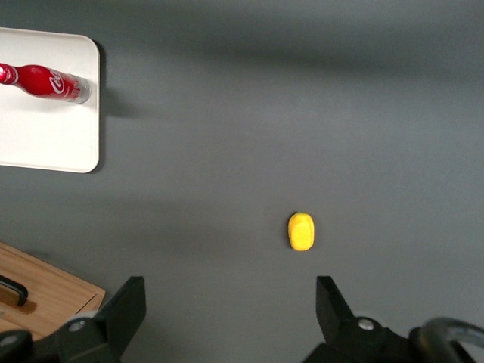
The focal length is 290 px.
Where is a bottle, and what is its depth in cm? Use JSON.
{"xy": [44, 82], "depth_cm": 44.4}
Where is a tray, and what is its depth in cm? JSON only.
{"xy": [46, 134], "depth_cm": 58.7}
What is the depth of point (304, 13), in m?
0.541
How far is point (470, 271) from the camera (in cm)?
62.9
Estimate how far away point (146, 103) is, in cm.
57.4
